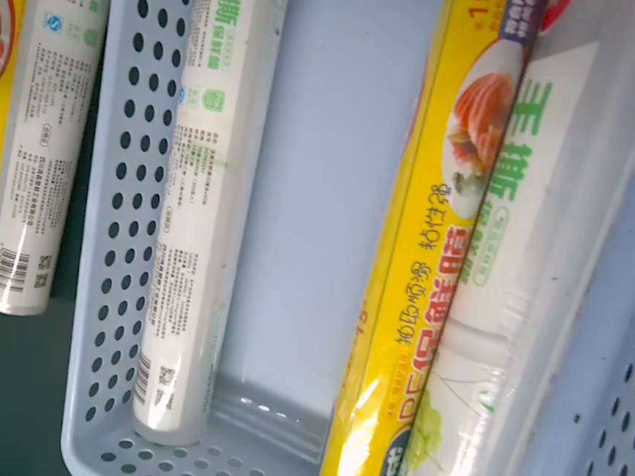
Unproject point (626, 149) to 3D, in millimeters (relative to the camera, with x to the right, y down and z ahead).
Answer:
(106, -27, 205)

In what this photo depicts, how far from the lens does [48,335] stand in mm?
352

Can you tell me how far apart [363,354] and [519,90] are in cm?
12.2

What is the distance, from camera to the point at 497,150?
231 millimetres

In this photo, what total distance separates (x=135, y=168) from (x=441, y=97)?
145 mm

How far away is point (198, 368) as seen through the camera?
26.7 centimetres

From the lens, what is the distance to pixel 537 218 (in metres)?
0.211

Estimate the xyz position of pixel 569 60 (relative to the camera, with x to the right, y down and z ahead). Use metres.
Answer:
(0.089, -0.059, 0.212)

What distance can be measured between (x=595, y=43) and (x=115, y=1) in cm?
19.1

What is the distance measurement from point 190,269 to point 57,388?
0.630 feet

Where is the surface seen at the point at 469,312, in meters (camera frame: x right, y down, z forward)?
(0.061, 0.030, 0.224)

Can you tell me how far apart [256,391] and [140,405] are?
0.072 meters

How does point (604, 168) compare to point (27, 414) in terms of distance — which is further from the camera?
point (27, 414)

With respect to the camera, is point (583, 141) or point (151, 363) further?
point (151, 363)

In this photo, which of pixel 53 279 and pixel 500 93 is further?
pixel 53 279

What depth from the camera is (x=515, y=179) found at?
0.715 ft

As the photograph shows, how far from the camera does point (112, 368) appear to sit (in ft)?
0.871

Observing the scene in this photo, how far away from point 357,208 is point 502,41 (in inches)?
3.73

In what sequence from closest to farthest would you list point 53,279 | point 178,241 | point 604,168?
point 604,168, point 178,241, point 53,279

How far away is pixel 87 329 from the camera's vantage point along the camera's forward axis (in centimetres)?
24.1

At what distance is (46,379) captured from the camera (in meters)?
0.354

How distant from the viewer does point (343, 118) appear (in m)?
0.278

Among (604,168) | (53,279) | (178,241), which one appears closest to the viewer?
(604,168)
